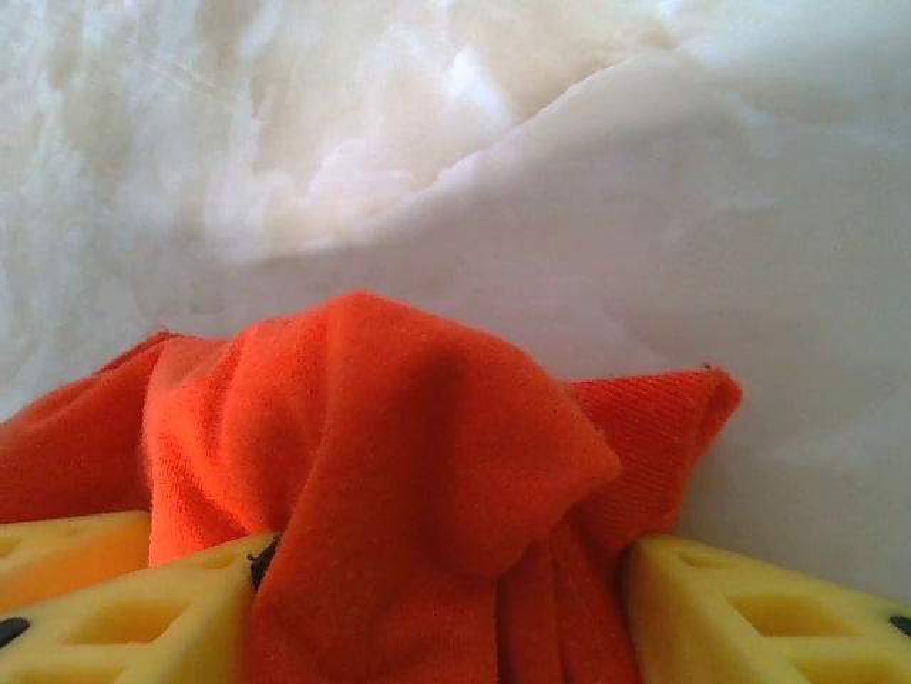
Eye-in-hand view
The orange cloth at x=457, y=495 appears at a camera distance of eight centimetres.
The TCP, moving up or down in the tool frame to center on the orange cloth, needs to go two centimetres up.
